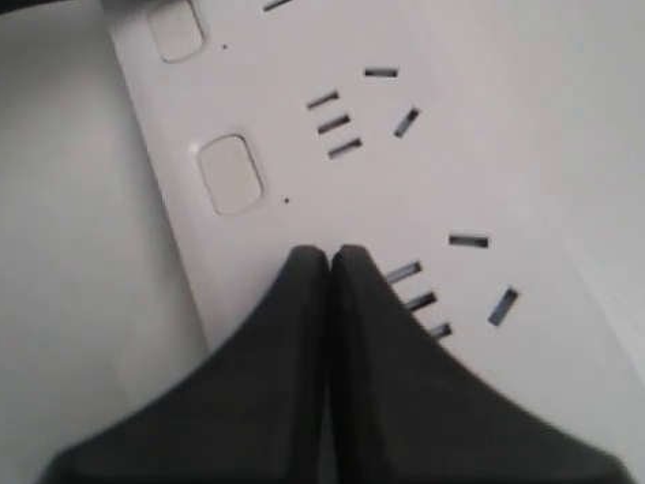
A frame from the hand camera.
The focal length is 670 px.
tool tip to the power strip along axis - 39 mm
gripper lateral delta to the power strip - Left 5 mm
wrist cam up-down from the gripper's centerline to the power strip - Up 28 mm
